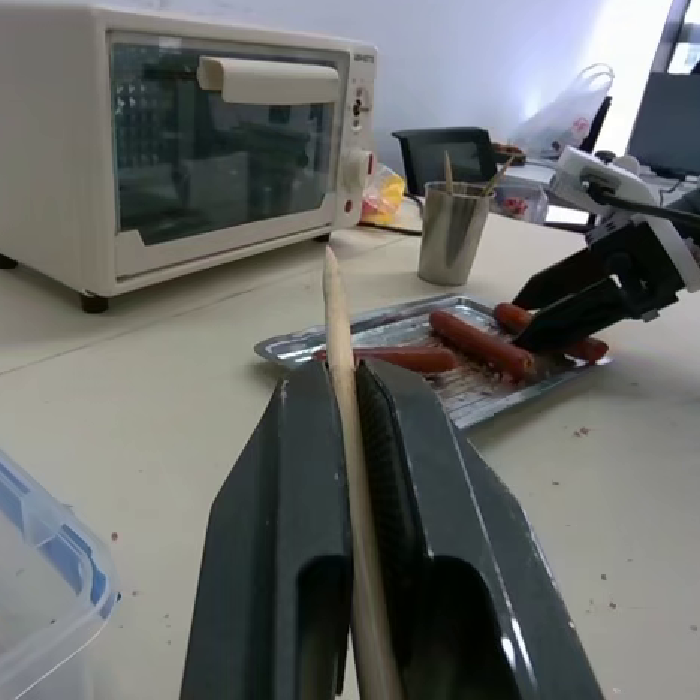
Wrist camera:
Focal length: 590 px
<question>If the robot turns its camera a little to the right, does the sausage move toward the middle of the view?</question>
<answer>yes</answer>
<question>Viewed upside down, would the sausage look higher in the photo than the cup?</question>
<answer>yes</answer>
